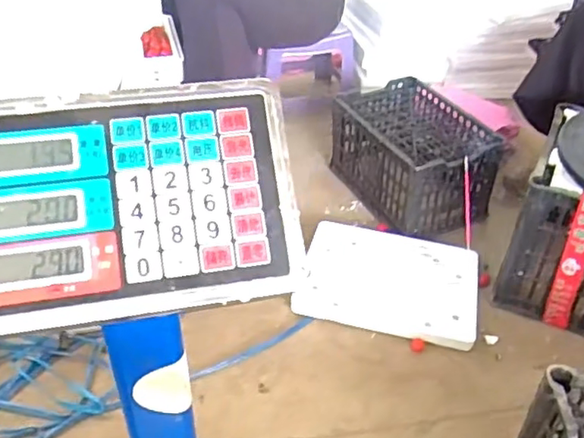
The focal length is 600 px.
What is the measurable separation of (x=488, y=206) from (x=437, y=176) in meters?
0.228

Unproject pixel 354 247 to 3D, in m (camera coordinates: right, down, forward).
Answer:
(0.133, 0.061, 1.270)

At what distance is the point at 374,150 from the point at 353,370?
0.509 metres

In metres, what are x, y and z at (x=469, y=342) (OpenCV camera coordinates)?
(0.322, 0.224, 1.086)

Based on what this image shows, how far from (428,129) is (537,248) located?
1.296 ft

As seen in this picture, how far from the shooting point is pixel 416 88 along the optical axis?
4.757 feet

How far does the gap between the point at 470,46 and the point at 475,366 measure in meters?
0.983

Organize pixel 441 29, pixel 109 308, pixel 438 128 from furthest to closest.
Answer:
1. pixel 441 29
2. pixel 438 128
3. pixel 109 308

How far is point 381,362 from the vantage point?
1068 mm

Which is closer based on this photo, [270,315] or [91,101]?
[91,101]

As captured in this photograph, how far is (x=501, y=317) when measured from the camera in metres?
1.118

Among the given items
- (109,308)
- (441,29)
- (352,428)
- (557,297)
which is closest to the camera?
(109,308)

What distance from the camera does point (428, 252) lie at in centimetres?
126.8

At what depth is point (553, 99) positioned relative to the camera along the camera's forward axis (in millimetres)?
1301

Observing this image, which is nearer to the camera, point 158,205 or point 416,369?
point 158,205

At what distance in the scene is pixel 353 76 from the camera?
167.5 cm

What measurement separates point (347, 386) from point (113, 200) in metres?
0.746

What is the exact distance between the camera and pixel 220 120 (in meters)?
0.400

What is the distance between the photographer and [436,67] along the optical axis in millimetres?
1708

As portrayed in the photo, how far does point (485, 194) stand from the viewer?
1.319m

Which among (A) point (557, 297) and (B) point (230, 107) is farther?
(A) point (557, 297)

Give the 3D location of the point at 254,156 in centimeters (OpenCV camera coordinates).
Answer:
(-2.5, -4.2, 39.8)

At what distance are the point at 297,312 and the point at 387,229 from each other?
32.1cm
